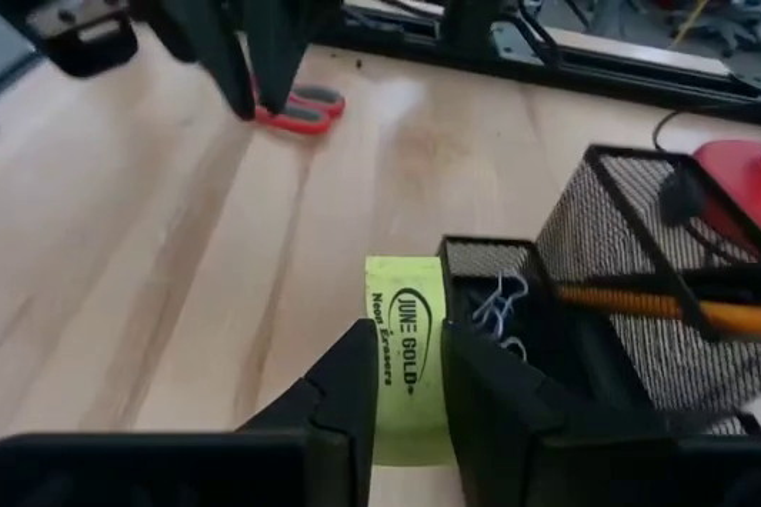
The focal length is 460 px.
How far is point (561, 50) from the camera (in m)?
0.484
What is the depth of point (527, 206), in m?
0.333
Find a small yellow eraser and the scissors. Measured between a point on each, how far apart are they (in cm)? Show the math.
Small yellow eraser: pixel (404, 279), depth ~ 11.0 cm
Scissors: pixel (316, 106), depth ~ 36.5 cm
Difference in the image plane ~ 13.3 cm
Depth difference = 36.5 - 11.0 = 25.5 cm
Straight-line distance = sqrt(difference in the image plane**2 + depth difference**2) = sqrt(13.3**2 + 25.5**2) = 28.8 cm
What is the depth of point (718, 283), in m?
0.156
